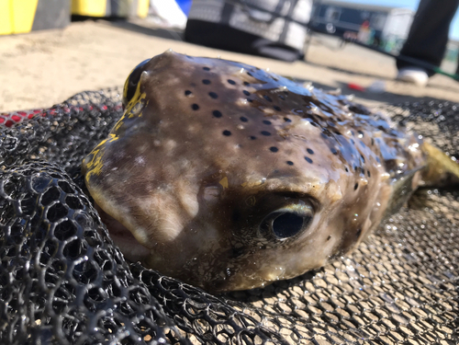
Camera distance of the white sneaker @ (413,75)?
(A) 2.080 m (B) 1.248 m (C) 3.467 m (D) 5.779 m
A
